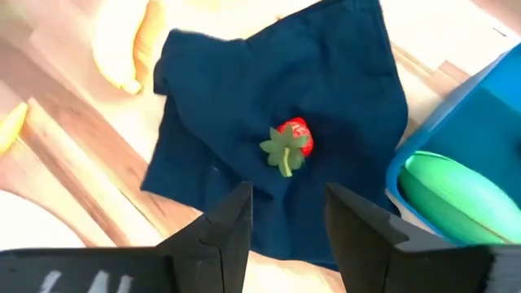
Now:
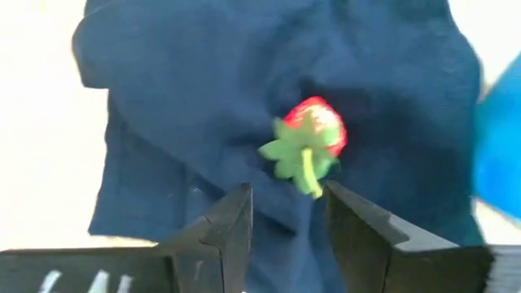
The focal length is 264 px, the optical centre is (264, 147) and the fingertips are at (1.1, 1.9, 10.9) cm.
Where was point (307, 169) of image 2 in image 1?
[285, 161]
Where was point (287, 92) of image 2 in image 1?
[281, 112]
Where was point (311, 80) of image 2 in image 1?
[297, 106]
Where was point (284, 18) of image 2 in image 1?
[286, 66]
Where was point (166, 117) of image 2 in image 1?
[205, 117]
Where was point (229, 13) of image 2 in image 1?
[252, 60]
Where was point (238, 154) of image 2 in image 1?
[245, 146]
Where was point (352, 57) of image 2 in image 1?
[326, 95]
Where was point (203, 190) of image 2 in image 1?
[218, 169]
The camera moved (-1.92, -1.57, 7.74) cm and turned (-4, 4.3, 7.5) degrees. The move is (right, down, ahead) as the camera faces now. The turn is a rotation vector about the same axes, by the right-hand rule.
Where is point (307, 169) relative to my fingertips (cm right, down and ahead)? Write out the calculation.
Same point in image 1: (285, 161)
Lens distortion: small
Without the rotation = (285, 161) rotated by (4, -4.3, -7.5) degrees = (266, 141)
Shift in x = 266 - 307 = -41 px
Pixels from centre = 266 - 264 = 2 px
Depth = (focal length · move right - pixels from centre · move ahead) / shift = (264 · (-1.92) - 2 · 7.74) / (-41) = (-506.88 - 15.48) / (-41) = -522.36 / (-41) = 12.7 cm
Right of the camera = (x - centre x) · depth / focal length = (307 - 264) · 12.7 / 264 = 2.1 cm
Down from the camera = (y - centre y) · depth / focal length = (169 - 147) · 12.7 / 264 = 1.1 cm
From the fingertips = (right, down, depth) - fingertips = (2.1, 1.1, 12.7) - (1.1, 1.9, 10.9) = (1.0, -0.8, 1.8) cm
Would the fingertips close on that exact spot? no
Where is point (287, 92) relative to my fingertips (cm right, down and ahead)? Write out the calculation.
Same point in image 1: (281, 112)
Lens distortion: small
Without the rotation = (281, 112) rotated by (4, -4.3, -7.5) degrees = (255, 92)
Shift in x = 255 - 287 = -32 px
Pixels from centre = 255 - 264 = -9 px
Depth = (focal length · move right - pixels from centre · move ahead) / shift = (264 · (-1.92) - (-9) · 7.74) / (-32) = (-506.88 - (-69.66)) / (-32) = -437.22 / (-32) = 13.7 cm
Right of the camera = (x - centre x) · depth / focal length = (287 - 264) · 13.7 / 264 = 1.2 cm
Down from the camera = (y - centre y) · depth / focal length = (92 - 147) · 13.7 / 264 = -2.9 cm
From the fingertips = (right, down, depth) - fingertips = (1.2, -2.9, 13.7) - (1.1, 1.9, 10.9) = (0.1, -4.8, 2.8) cm
Would the fingertips close on that exact spot? no
